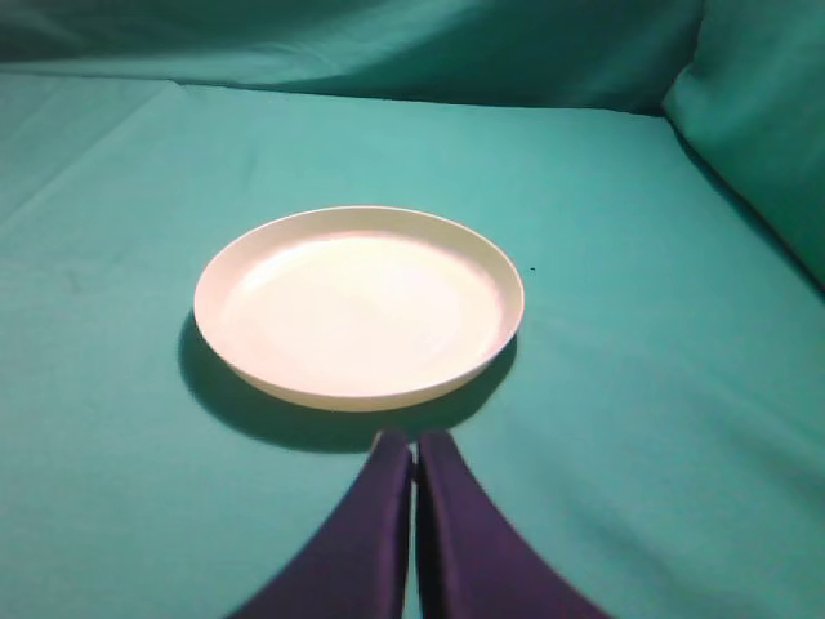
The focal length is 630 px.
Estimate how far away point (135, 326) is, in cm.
35.1
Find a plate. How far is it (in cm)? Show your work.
Location: (359, 303)
Endpoints: (194, 309), (524, 309)
Apparent size = 524 - 194 = 330 px
Actual size: about 17.6 cm
Distance from the camera = focal length * actual size / apparent size = 630 * 17.6 / 330 = 33.6 cm
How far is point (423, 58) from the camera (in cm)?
67.8
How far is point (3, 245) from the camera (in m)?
0.41
